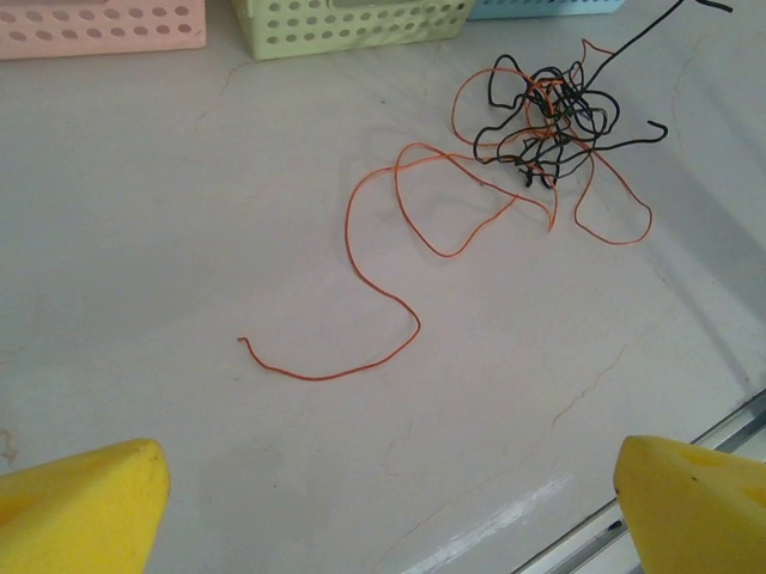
1. Picture the camera frozen in place: which way must the pink basket located at (38, 29) move to reach the horizontal centre of the image?
Right.
2. Hey, can you tell me whether the pale green basket located at (280, 29) is to the left of the gripper? True or false?
True.
